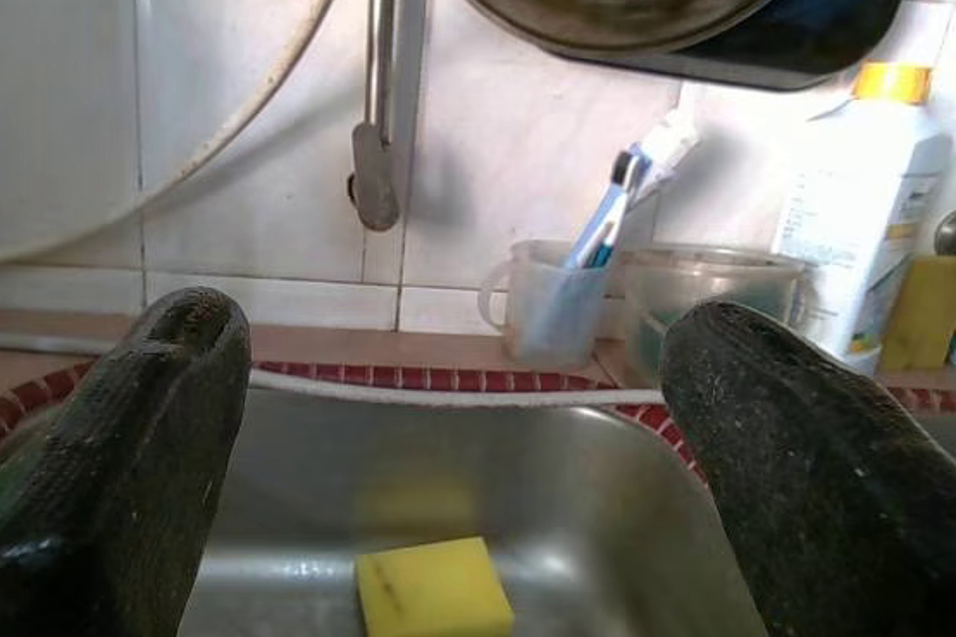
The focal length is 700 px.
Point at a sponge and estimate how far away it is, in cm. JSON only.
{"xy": [436, 594], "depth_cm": 45.4}
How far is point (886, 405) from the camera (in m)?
0.07
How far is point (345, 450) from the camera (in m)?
0.47
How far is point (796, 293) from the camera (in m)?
0.46
